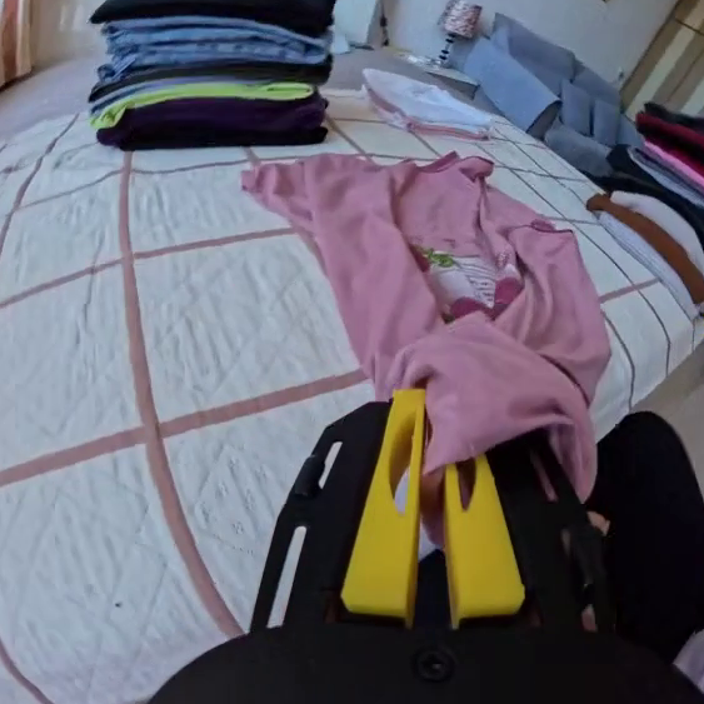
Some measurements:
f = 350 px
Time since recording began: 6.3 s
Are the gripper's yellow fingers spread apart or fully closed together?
Slightly open
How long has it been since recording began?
6.3 s
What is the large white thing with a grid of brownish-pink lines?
A bedspread
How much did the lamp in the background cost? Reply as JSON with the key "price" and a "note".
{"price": null, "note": "The photo doesn't show what the lamp cost."}
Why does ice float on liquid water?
Ice floats because it is less dense than liquid water.
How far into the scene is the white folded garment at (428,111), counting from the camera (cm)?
The white folded garment at (428,111) sits 68.9 cm from the camera.
